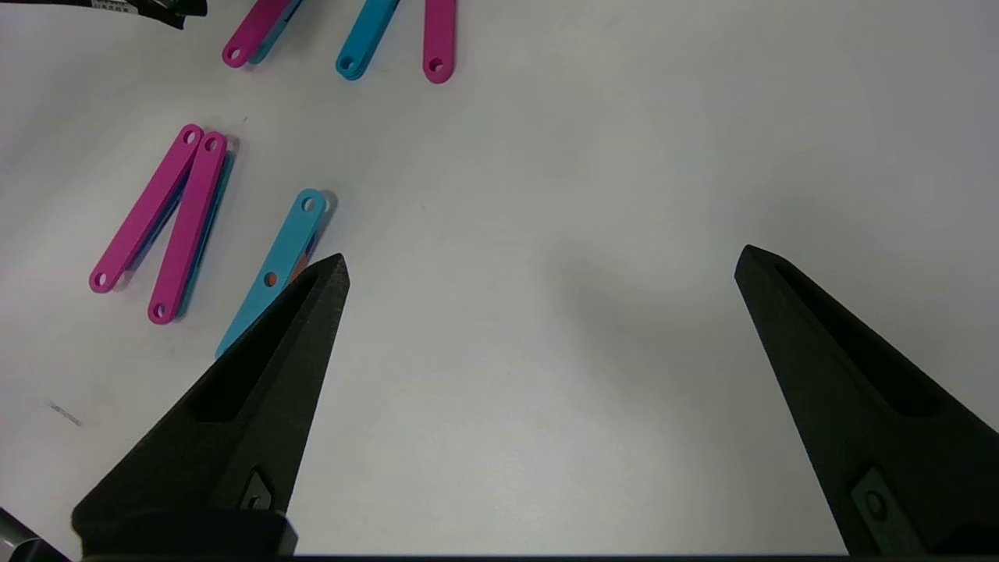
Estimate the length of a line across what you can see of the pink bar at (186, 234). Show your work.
Physical size ≈ 12.8 cm
Edges: (159, 323), (218, 132)
Apparent size = √((218 − 159)² + (323 − 132)²) = 200 px
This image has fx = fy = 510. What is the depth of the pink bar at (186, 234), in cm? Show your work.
Distance = focal length × physical size / apparent size = 510 × 12.8 / 200 = 32.6 cm
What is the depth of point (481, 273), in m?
0.280
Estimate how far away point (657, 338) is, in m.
0.250
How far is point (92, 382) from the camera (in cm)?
33.7
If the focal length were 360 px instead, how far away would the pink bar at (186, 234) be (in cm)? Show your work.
Distance = focal length × physical size / apparent size = 360 × 12.8 / 200 = 23.0 cm
